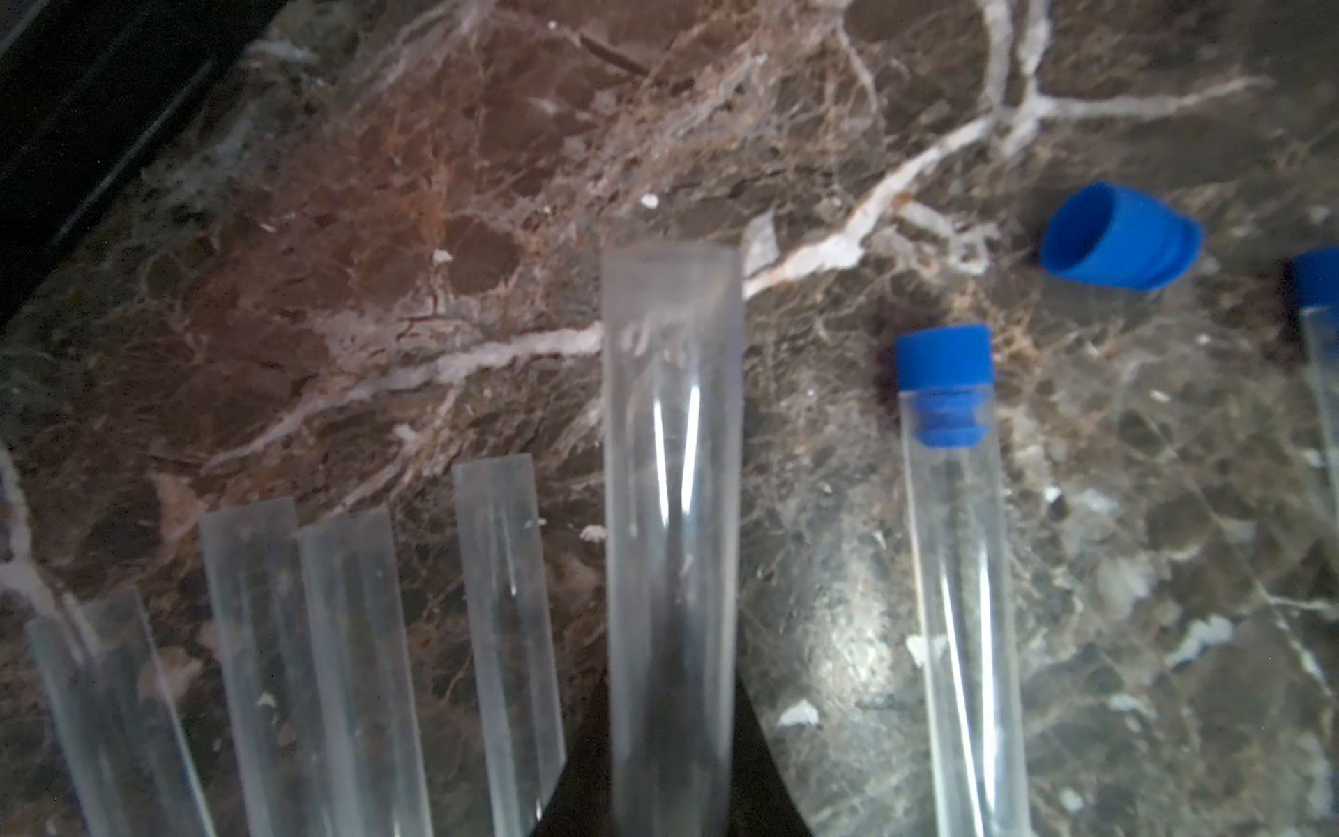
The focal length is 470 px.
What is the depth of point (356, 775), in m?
0.10
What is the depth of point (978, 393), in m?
0.08
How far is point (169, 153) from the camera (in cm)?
10.5
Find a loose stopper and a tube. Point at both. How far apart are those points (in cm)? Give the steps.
Loose stopper: pixel (1120, 235), depth: about 8.1 cm
Tube: pixel (963, 615), depth: about 9.4 cm
Offset across the image: about 6.9 cm
Depth offset = 9.4 - 8.1 = 1.3 cm
Straight-line distance = sqrt(offset across the image^2 + depth offset^2) = sqrt(6.9^2 + 1.3^2) = 7.0 cm
